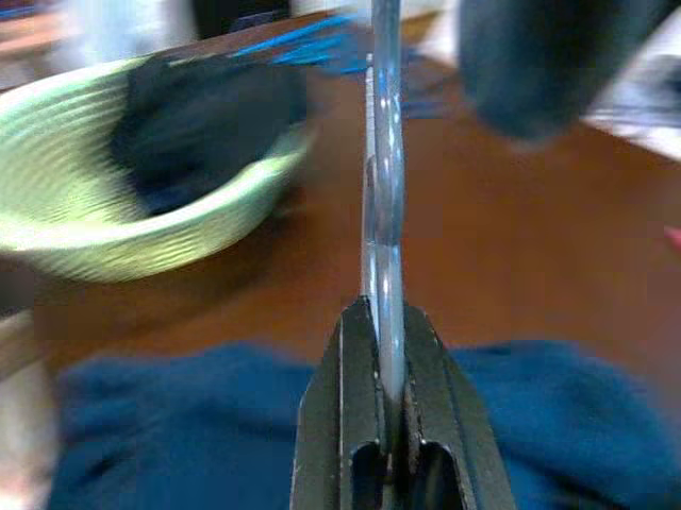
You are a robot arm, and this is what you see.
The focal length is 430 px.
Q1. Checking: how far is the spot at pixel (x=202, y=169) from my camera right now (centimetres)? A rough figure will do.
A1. 36 cm

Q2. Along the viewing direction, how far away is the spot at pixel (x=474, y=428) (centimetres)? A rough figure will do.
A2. 7 cm

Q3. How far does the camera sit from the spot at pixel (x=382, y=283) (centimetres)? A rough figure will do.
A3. 8 cm

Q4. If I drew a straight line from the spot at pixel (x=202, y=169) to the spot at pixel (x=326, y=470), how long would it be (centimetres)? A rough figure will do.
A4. 33 cm

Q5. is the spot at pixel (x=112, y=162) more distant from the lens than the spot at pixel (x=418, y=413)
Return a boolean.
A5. true

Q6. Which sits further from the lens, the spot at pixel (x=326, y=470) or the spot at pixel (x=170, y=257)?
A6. the spot at pixel (x=170, y=257)

